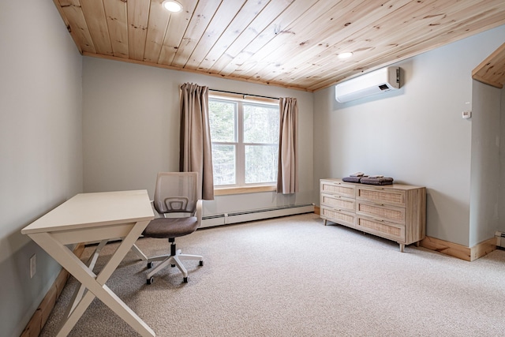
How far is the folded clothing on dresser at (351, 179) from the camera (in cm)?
334.4
